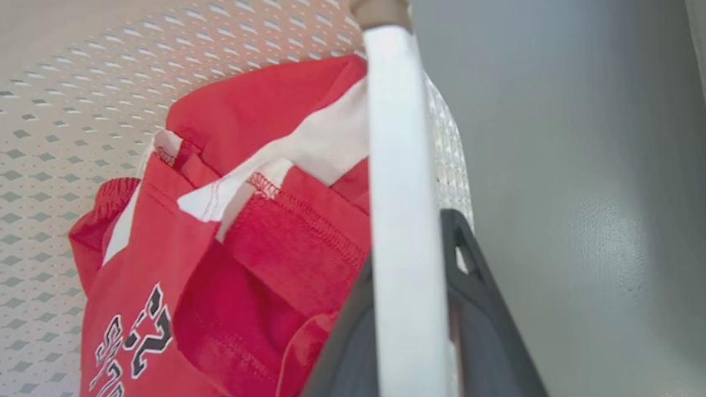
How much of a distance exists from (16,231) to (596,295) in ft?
1.076

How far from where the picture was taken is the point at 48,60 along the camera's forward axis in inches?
7.82

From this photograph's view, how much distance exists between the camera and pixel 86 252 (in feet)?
0.886

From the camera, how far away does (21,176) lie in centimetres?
25.7

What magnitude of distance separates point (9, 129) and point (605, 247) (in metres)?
0.315

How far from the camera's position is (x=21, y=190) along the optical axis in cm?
26.0

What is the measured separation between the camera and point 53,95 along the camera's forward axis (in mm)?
224

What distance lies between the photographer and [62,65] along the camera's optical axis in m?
0.202

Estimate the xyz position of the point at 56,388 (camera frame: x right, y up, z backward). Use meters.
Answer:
(-0.168, -0.108, -0.250)

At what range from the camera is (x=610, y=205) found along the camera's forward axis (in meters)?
0.179

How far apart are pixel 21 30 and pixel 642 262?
28.9 centimetres

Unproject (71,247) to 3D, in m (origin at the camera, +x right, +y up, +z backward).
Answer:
(-0.176, -0.030, -0.277)

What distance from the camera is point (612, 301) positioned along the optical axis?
0.177 metres

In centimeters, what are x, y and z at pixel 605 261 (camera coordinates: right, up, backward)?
(12.0, -3.0, -17.8)

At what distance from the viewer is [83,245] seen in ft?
0.892
